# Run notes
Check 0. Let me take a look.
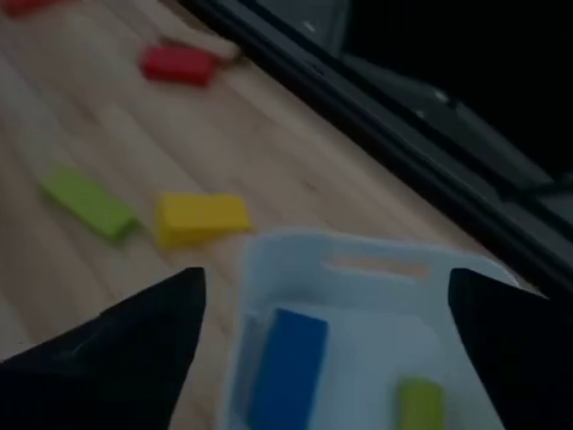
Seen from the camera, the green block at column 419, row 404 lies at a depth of 21.5 centimetres.
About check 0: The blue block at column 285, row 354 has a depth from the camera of 20.7 centimetres.
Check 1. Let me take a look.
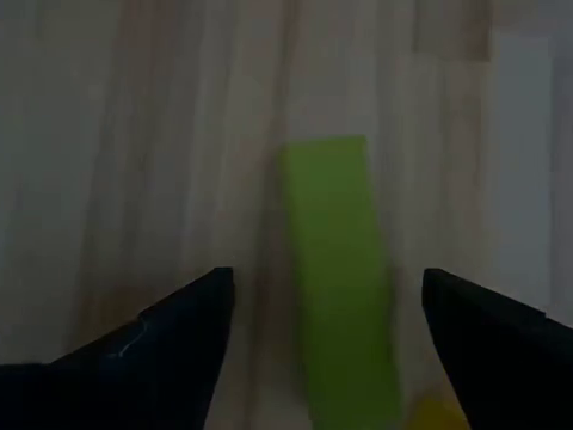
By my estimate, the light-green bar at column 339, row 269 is 10.2 centimetres from the camera.
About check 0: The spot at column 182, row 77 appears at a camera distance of 35.4 centimetres.
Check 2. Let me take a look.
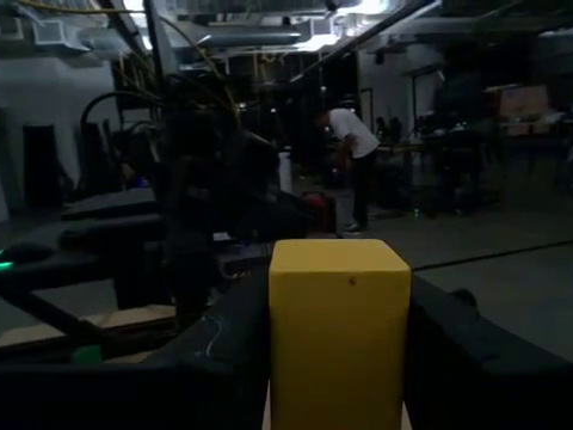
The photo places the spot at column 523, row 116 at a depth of 455.6 centimetres.
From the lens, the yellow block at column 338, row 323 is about 8.1 centimetres away.
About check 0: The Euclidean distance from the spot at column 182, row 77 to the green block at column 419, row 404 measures 31.9 centimetres.
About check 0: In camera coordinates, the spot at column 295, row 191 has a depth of 30.7 centimetres.
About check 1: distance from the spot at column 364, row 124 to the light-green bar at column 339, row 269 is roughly 4.8 centimetres
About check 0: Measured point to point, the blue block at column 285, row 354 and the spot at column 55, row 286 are 15.5 centimetres apart.
